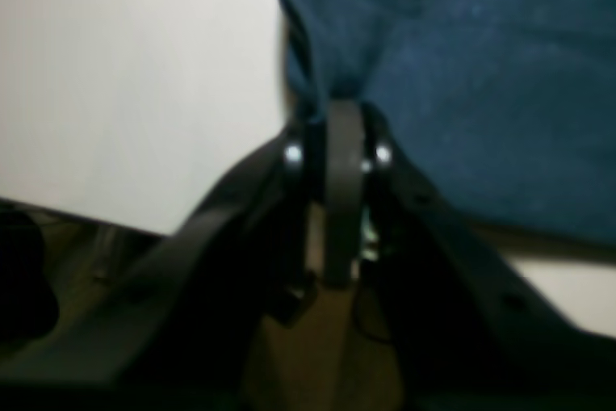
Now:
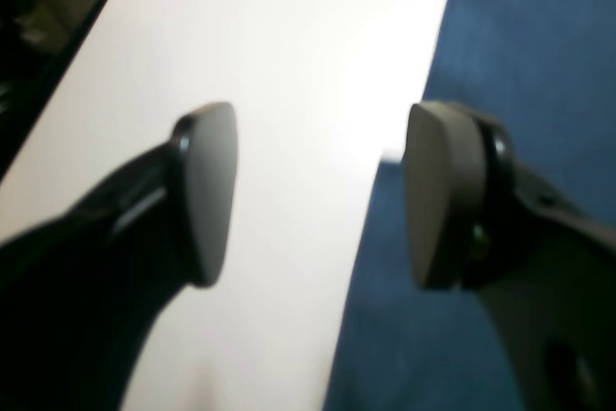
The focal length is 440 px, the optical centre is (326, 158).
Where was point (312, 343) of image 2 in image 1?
[236, 33]
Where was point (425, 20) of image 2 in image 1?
out of view
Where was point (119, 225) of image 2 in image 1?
on the gripper
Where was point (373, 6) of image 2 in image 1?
out of view
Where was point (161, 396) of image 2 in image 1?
[60, 122]
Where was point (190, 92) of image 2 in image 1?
out of view
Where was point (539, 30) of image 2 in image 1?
out of view
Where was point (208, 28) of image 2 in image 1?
out of view
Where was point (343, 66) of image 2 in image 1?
out of view
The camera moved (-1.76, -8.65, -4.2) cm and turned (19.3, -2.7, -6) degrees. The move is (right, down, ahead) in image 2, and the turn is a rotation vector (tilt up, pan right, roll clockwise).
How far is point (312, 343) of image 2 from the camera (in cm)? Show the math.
Match in image 1: (236, 33)
Lens distortion: small
With the camera's turn undone = (236, 33) rotated by (-19.3, 2.7, 6) degrees = (266, 177)
Parallax in y = 177 − 343 = -166 px
Pixels from centre = 177 − 158 = 19 px
Depth = (focal length × move down − pixels from centre × move ahead) / parallax = (440 × (-8.65) − 19 × (-4.2)) / (-166) = (-3806 − (-79.8)) / (-166) = -3726.2 / (-166) = 22.4 cm
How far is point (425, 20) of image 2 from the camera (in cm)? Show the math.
Match in image 1: out of view, so can't triangulate
Depth ≈ 29.4 cm
